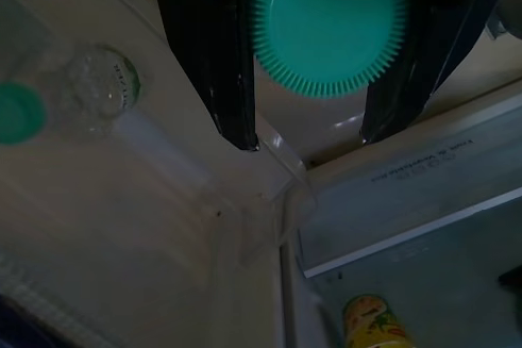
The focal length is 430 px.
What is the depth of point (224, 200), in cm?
45.9
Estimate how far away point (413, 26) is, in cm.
7.2
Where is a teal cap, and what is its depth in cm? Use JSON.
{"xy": [329, 14], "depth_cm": 7.1}
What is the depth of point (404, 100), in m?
0.085
